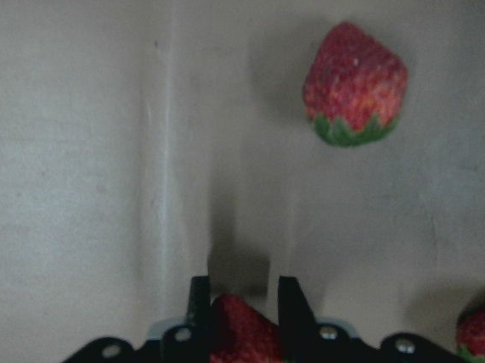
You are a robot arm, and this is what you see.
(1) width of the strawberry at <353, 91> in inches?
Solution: 1 inch, roughly.
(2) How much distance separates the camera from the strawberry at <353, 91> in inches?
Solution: I'd say 5 inches.
